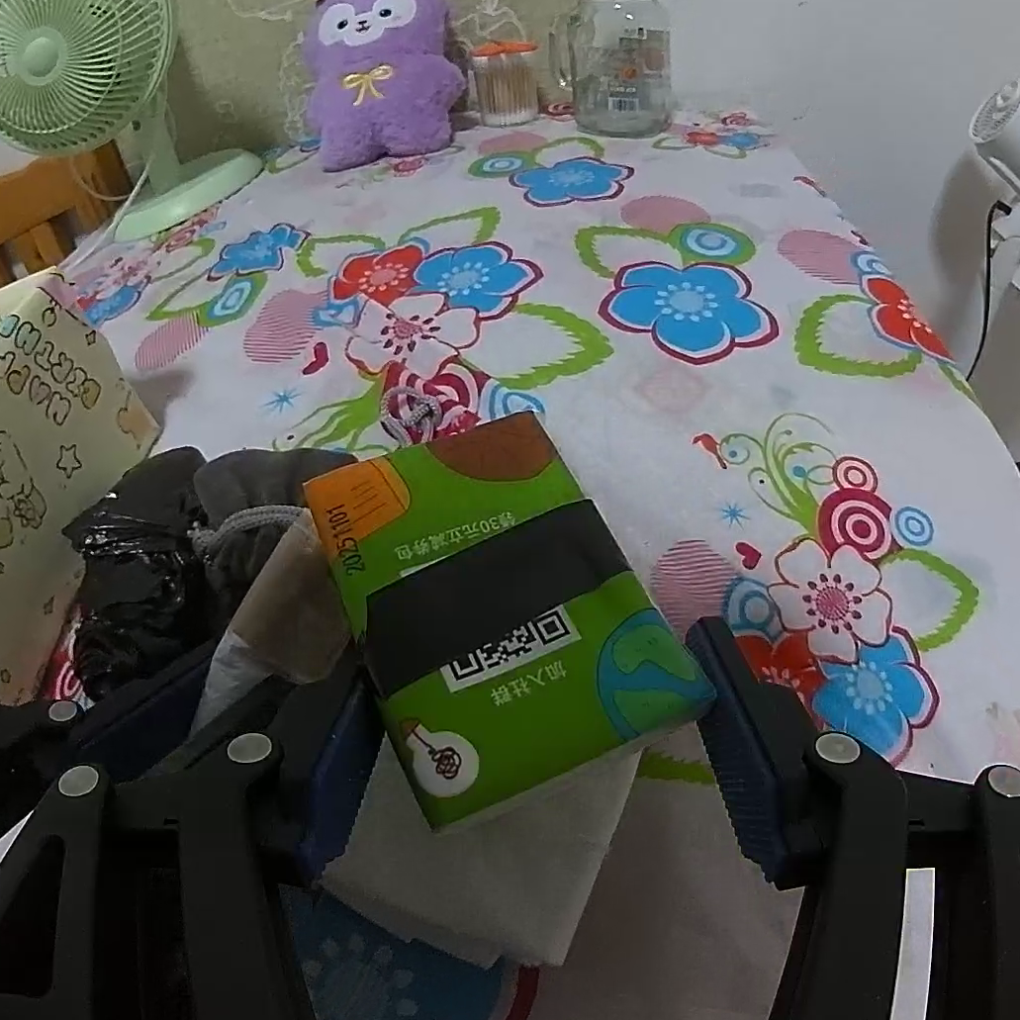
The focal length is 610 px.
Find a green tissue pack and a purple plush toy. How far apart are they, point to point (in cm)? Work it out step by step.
Green tissue pack: pixel (516, 651), depth ~ 9.7 cm
Purple plush toy: pixel (385, 93), depth ~ 42.4 cm
Offset across the image ~ 36.9 cm
Depth offset = 42.4 - 9.7 = 32.7 cm
Total distance = sqrt(offset across the image**2 + depth offset**2) = sqrt(36.9**2 + 32.7**2) = 49.3 cm
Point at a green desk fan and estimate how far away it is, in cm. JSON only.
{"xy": [88, 88], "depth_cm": 31.3}
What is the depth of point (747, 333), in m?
0.26
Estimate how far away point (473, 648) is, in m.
0.10
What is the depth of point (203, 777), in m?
0.07
